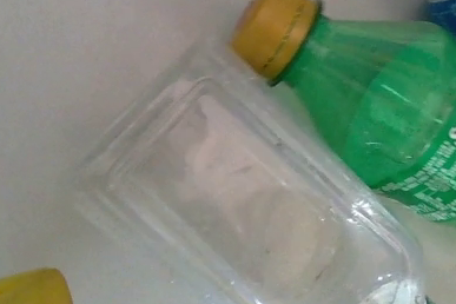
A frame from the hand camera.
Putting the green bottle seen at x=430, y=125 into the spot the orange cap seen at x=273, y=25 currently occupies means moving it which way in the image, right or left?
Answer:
left
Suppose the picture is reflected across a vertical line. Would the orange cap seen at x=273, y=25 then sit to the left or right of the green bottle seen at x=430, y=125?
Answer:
right
